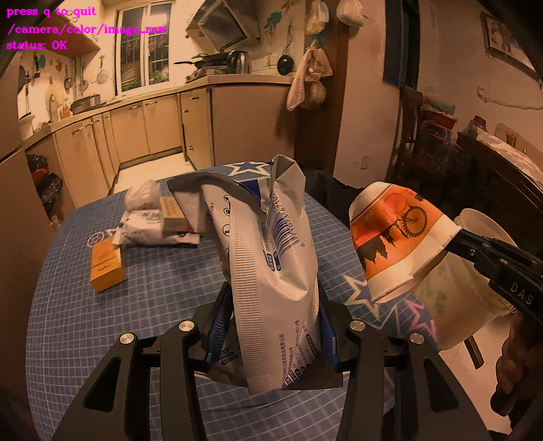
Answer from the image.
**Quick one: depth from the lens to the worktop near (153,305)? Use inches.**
About 8.3 inches from the camera.

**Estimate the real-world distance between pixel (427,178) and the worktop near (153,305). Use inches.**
Close to 60.7 inches.

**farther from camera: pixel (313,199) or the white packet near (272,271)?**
Pixel (313,199) sits farther back.

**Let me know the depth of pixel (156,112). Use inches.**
70.6 inches from the camera.

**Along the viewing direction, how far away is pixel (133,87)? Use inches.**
I'd estimate 70.0 inches.

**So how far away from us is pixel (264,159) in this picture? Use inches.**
Pixel (264,159) sits about 46.3 inches away.

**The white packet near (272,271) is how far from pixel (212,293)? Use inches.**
About 6.9 inches.

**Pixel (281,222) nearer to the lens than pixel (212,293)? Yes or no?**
yes

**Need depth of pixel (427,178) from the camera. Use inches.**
That's 42.7 inches.

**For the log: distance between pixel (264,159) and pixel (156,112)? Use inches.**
About 64.4 inches, straight-line.

